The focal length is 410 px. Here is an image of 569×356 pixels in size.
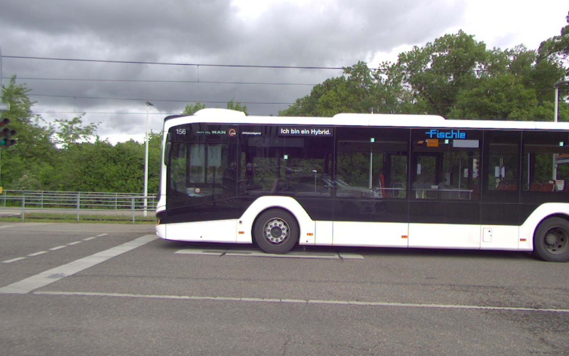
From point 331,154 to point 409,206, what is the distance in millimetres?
1981

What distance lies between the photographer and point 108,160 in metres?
28.6

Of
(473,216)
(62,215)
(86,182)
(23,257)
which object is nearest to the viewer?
(23,257)

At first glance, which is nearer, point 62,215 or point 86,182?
point 62,215

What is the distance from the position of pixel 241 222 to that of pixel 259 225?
1.32 ft

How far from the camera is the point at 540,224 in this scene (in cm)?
858

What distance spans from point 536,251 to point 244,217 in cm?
629

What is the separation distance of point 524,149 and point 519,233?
3028mm

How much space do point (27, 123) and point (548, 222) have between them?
118 feet

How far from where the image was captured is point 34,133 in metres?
35.2

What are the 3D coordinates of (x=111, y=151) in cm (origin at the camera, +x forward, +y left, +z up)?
(2858, 1213, 181)

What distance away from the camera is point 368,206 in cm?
870

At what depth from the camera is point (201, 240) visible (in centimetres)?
887

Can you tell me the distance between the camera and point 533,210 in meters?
8.58

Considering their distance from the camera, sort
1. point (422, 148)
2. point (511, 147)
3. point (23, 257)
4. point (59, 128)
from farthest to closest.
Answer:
point (59, 128), point (511, 147), point (422, 148), point (23, 257)

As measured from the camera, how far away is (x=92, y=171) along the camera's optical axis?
28.7m

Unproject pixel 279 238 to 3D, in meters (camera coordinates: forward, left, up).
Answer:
(8.84, 0.10, -1.27)

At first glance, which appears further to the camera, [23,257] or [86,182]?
[86,182]

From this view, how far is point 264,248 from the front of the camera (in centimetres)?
881

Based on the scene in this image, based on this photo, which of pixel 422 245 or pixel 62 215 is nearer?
pixel 422 245

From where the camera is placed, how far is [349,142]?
10.6 m

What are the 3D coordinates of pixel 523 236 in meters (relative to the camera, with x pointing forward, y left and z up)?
(8.49, -5.04, -1.19)

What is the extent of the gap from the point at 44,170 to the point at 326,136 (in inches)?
1086
